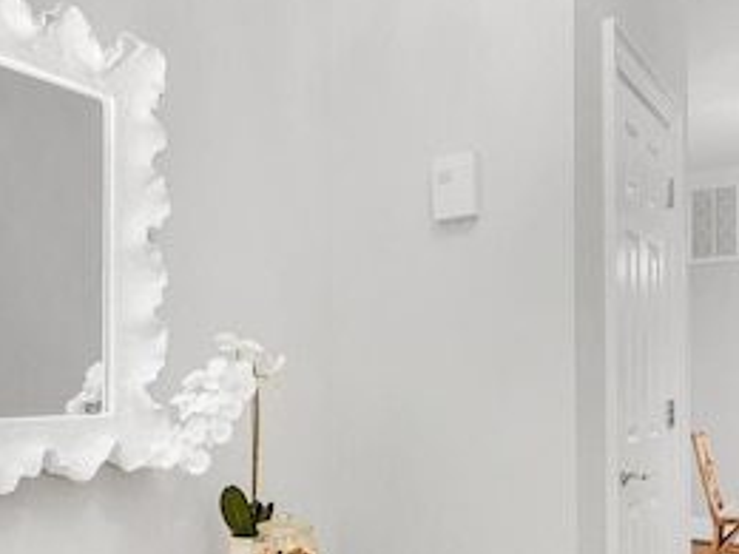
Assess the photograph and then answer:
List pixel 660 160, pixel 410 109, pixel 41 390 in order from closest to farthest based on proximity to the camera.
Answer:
pixel 41 390
pixel 410 109
pixel 660 160

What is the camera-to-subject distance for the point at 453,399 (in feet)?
7.37

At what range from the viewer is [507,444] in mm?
2150

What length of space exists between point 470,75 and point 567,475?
3.47 feet

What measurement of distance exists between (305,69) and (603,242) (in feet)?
3.08

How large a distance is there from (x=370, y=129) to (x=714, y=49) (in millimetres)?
2524

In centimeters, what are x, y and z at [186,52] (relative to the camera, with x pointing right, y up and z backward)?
(-44, 51, -206)

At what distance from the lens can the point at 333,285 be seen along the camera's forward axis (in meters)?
2.47

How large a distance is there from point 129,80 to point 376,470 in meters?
1.20

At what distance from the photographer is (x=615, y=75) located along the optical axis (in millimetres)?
2449

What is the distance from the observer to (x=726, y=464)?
20.8 feet

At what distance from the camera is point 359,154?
2.48 metres

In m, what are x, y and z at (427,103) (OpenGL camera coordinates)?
(0.15, 0.45, -2.39)

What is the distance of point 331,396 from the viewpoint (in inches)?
95.7

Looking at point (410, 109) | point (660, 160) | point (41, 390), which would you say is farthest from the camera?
point (660, 160)

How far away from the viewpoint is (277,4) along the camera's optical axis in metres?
2.37

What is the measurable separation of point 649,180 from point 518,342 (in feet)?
3.08

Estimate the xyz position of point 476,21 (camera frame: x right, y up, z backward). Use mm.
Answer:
(265, 644, -2342)

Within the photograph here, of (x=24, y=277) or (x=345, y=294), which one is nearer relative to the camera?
(x=24, y=277)

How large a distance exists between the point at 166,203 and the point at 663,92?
1.79 meters

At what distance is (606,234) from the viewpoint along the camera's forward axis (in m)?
2.33

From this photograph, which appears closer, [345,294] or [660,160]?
[345,294]
